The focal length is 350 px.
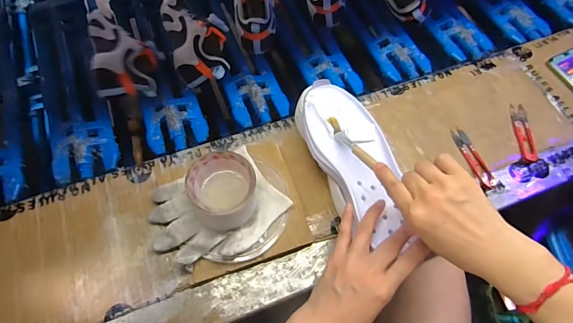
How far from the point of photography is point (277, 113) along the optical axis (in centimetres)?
58.8

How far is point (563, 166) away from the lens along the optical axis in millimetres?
526

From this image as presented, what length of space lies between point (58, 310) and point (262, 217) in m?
0.259

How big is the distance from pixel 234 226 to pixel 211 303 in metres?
0.094

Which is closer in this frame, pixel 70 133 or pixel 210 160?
pixel 210 160

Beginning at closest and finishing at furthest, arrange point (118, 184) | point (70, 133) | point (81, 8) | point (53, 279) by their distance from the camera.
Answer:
1. point (53, 279)
2. point (118, 184)
3. point (70, 133)
4. point (81, 8)

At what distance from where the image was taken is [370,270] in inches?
13.97

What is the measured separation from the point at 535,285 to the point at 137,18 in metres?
0.718

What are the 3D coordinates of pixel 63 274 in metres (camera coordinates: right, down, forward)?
(-0.271, 0.136, 0.415)

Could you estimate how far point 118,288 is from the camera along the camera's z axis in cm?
41.2

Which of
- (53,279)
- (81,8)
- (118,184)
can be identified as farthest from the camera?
(81,8)

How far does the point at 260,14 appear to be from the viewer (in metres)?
0.581

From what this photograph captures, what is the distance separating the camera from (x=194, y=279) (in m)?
0.415

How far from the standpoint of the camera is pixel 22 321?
39.0 cm

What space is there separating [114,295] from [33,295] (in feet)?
0.308

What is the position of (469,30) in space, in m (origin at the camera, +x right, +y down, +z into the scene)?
(0.351, -0.252, 0.675)

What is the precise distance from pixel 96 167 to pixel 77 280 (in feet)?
0.573

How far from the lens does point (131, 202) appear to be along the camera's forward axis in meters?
0.459

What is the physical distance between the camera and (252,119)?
57.3 cm

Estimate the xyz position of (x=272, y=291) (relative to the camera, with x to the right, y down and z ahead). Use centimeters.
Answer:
(-1.8, 16.0, 42.6)

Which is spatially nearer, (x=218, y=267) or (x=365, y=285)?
(x=365, y=285)

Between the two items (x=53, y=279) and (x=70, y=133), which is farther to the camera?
(x=70, y=133)

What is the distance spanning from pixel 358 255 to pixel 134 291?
26.7 cm
